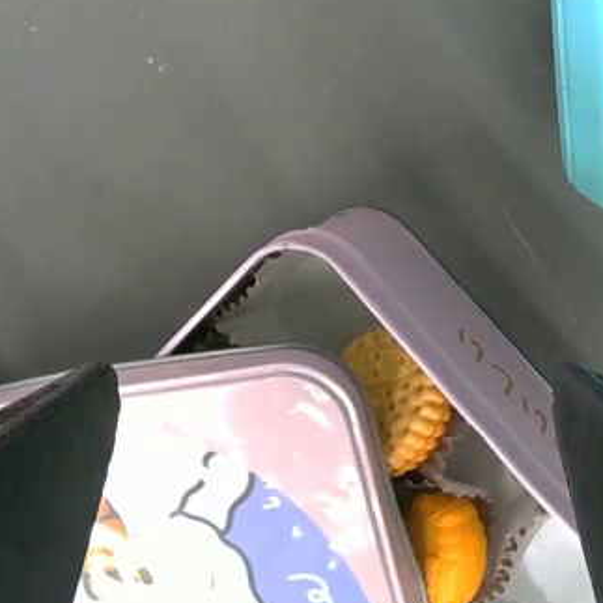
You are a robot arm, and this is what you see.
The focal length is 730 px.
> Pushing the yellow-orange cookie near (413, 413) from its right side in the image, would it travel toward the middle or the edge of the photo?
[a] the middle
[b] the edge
[a] the middle
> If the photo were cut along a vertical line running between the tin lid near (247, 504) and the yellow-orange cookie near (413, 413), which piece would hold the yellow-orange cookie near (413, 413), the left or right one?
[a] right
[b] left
[a] right
